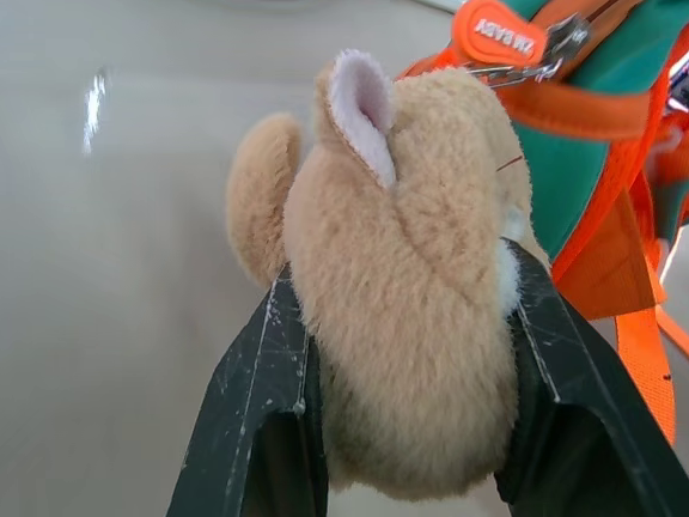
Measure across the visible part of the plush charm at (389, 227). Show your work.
Real size ≈ 6.3 cm
Endpoints: (324, 71), (491, 472)
Apparent size = sqrt((491 - 324)^2 + (472 - 71)^2) = 434 px
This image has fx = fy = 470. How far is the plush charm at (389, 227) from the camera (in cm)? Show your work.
Distance = focal length * real size / apparent size = 470 * 6.3 / 434 = 6.8 cm
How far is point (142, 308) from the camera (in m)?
0.156
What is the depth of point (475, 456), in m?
0.064
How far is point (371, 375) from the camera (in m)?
0.066
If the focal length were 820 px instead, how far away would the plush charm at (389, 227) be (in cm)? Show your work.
Distance = focal length * real size / apparent size = 820 * 6.3 / 434 = 11.9 cm
